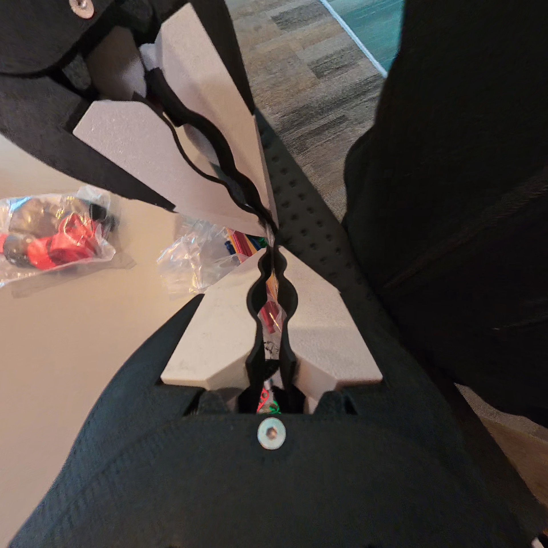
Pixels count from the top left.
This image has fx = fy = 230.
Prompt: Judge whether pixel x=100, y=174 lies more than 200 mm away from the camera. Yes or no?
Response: No

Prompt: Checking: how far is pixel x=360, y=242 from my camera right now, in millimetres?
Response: Approximately 263 mm

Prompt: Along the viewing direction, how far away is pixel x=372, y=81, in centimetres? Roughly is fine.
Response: Approximately 164 cm

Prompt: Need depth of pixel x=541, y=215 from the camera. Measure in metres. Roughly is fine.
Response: Approximately 0.10 m

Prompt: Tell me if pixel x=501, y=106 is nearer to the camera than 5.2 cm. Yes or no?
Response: No

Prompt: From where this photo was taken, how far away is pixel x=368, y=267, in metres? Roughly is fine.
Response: Approximately 0.27 m

